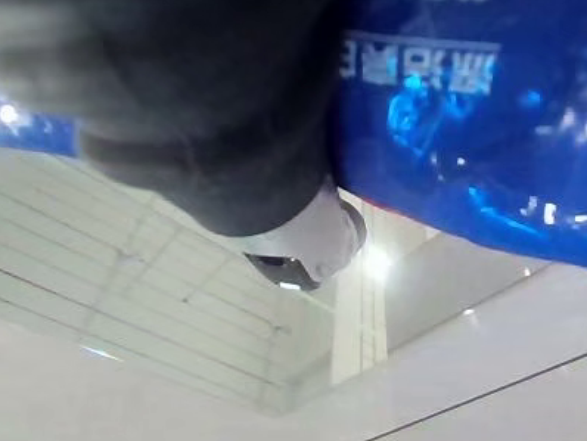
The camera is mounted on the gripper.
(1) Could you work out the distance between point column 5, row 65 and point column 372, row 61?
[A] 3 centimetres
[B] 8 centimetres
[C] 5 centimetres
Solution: B
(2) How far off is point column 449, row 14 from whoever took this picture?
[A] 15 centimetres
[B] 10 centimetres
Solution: B
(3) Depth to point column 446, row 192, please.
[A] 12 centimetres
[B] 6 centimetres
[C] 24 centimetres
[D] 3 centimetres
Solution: A
